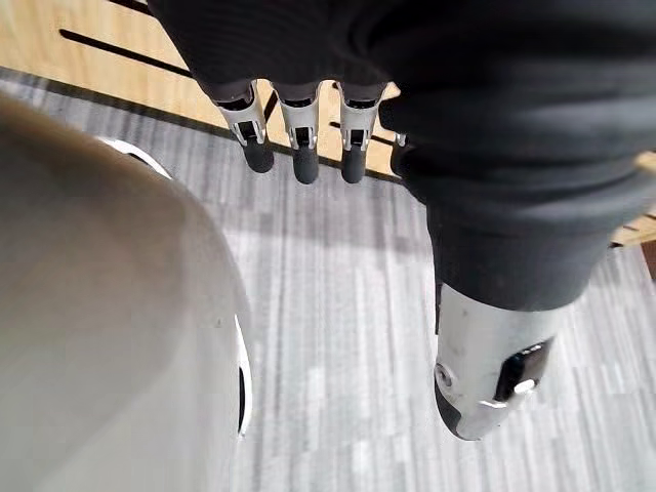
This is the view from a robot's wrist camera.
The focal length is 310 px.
- Let me check the distance from the spot at <132, 401> to the spot at <620, 110>.
(a) 6.5 in
(b) 10.7 in
(c) 2.4 in
(d) 3.9 in
- a
- Based on this photo, what's the distance between the spot at <413, 152> and the spot at <200, 386>?
(a) 3.7 in
(b) 6.1 in
(c) 2.2 in
- b
- Estimate the distance from the camera to the spot at <163, 378>.
(a) 1.8 in
(b) 1.0 in
(c) 5.4 in
(d) 3.1 in
- c
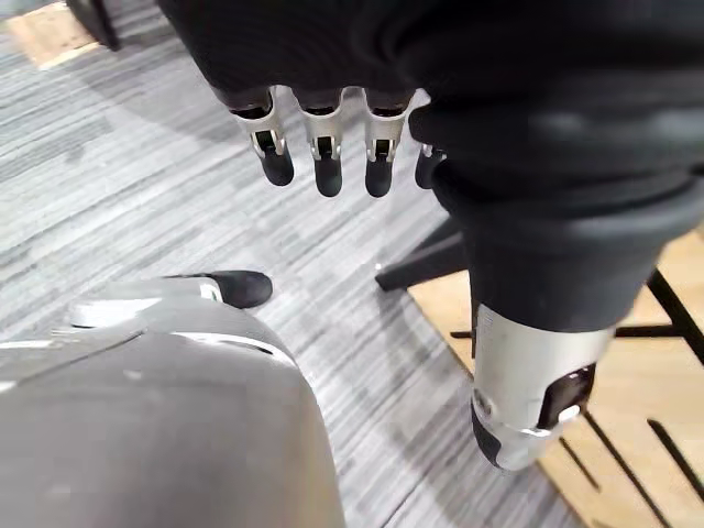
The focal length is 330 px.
- Let me check the distance from the spot at <75, 494> to the spot at <575, 347>.
(a) 35.9 in
(b) 5.9 in
(c) 19.6 in
(d) 10.8 in
- b
- Based on this photo, what's the distance between the spot at <645, 157> and the spot at <496, 416>?
(a) 4.9 in
(b) 3.1 in
(c) 12.1 in
(d) 7.7 in
- b
- Estimate the distance from the camera to the spot at <575, 347>.
(a) 3.1 in
(b) 6.1 in
- a
